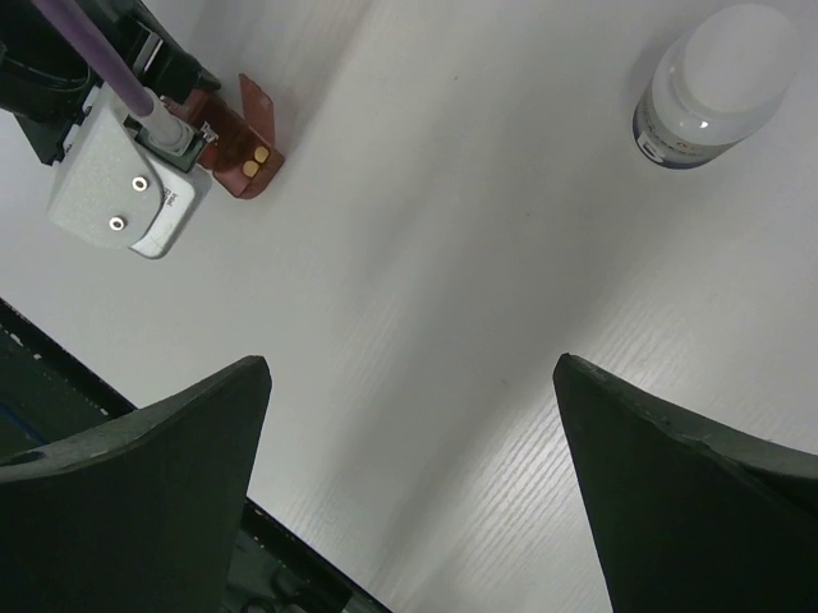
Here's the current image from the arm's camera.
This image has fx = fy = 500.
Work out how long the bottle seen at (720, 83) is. 3.2 inches
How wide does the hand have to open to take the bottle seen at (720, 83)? 1.9 inches
